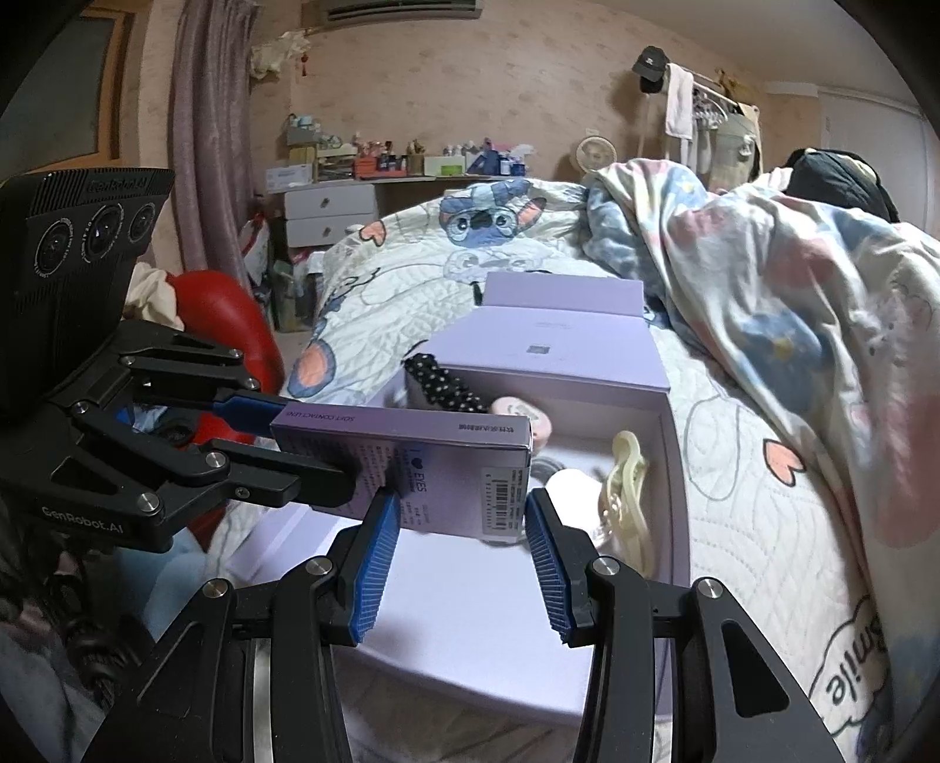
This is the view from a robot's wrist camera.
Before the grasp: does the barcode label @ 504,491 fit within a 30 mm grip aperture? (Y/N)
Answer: Y.
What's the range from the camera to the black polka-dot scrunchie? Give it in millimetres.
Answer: Around 276 mm.
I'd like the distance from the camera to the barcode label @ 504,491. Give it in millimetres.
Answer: Around 112 mm.
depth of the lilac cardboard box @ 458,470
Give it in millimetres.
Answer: Around 110 mm.
